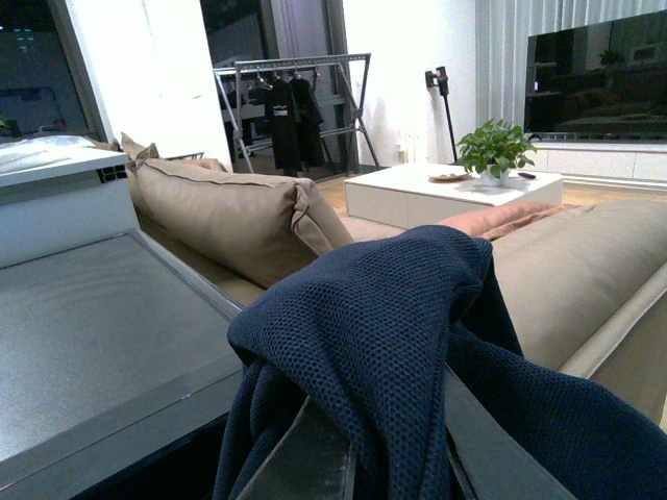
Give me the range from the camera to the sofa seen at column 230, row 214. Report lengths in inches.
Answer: Roughly 27.1 in from the viewpoint.
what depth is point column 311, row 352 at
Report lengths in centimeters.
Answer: I'd say 6.8 cm.
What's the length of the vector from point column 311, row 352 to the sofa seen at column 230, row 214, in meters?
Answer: It comes to 0.649 m.
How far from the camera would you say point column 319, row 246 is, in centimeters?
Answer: 64.2 cm.
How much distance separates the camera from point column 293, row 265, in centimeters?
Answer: Somewhere near 66.2 cm.
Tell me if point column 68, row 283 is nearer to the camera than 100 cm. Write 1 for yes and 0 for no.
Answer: 1
